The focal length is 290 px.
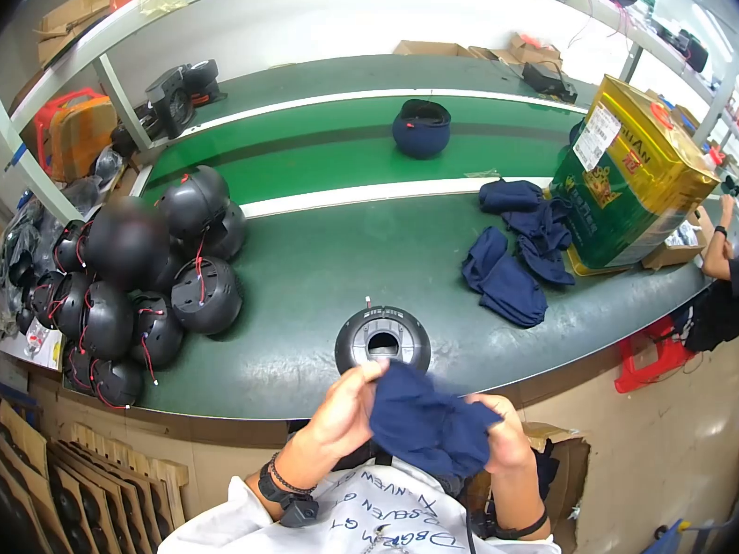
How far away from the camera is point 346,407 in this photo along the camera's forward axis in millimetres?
271

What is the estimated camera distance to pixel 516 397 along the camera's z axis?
1.014 metres

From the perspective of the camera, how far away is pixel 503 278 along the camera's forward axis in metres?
0.445

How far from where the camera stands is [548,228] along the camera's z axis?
0.477m

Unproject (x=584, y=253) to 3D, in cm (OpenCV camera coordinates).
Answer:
(43.6, -4.3, 46.1)

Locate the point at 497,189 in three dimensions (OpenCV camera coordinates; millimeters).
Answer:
(260, -176, 522)

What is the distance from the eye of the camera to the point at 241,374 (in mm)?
428

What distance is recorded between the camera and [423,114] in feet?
1.945

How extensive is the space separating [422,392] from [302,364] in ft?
0.781

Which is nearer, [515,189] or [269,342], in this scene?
[269,342]

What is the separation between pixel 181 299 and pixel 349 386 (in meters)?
0.329

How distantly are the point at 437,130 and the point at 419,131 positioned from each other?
4.5cm

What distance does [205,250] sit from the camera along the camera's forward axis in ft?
1.446

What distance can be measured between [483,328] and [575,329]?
20.4 centimetres

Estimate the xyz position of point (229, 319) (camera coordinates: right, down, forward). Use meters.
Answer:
(-0.233, 0.072, 0.435)

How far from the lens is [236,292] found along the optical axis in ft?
1.417

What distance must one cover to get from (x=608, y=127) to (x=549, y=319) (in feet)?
1.233

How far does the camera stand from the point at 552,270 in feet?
1.524

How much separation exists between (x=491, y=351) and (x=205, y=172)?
0.551 m
